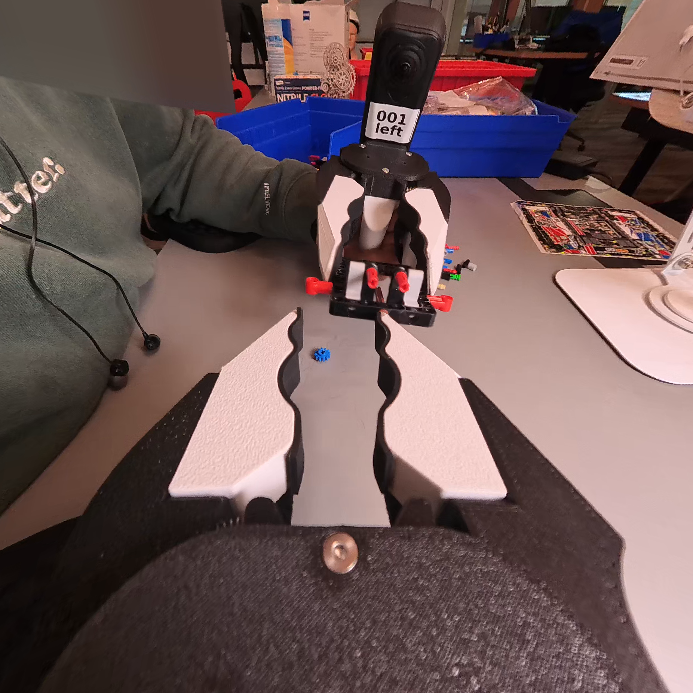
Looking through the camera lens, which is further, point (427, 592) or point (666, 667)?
point (666, 667)

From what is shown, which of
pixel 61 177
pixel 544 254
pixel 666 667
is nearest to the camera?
pixel 666 667

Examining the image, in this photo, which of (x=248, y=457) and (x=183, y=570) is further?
(x=248, y=457)

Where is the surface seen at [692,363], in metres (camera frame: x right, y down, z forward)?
(0.299, 0.013, 0.265)

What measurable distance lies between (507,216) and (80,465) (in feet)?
1.917

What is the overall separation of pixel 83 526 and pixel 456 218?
518mm

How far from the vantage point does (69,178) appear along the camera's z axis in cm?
21.3

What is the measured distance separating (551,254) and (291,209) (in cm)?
33.8

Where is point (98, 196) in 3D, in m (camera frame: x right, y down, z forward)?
(-0.202, -0.123, 0.239)

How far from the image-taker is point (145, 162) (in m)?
0.324

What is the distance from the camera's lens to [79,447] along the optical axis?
20.6cm

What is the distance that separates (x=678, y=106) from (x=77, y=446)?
1.877 feet

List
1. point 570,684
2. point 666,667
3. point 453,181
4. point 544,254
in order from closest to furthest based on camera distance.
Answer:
point 570,684
point 666,667
point 544,254
point 453,181

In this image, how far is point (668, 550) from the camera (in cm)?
17.3

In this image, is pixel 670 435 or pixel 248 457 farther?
pixel 670 435

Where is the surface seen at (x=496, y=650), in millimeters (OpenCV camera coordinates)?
(20, 40, 41)

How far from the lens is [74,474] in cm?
19.4

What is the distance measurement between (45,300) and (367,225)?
0.233 m

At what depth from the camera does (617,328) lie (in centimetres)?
29.5

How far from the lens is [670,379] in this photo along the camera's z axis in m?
0.253

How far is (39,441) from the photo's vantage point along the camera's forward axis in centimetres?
19.0

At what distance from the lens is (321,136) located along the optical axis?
665mm

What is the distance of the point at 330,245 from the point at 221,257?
0.247 meters
